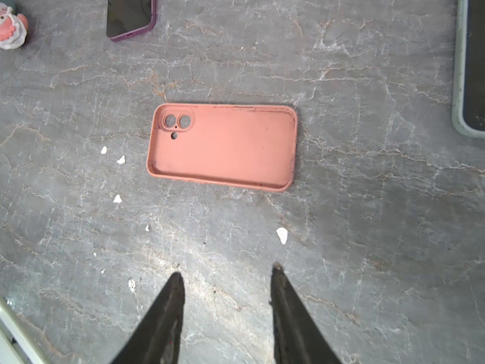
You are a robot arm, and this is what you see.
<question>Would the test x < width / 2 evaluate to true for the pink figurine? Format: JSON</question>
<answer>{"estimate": "yes"}</answer>
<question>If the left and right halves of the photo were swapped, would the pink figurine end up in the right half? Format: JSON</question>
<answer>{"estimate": "yes"}</answer>
